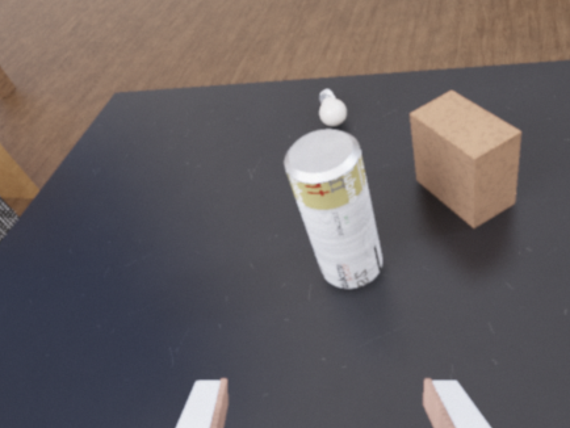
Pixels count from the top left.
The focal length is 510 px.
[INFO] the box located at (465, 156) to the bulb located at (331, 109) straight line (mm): 203
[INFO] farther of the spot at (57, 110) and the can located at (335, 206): spot at (57, 110)
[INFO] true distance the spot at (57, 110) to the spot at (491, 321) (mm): 2139
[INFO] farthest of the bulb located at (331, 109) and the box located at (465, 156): bulb
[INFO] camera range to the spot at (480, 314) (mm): 386
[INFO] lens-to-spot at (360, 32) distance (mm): 1918
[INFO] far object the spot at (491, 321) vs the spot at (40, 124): spot at (40, 124)
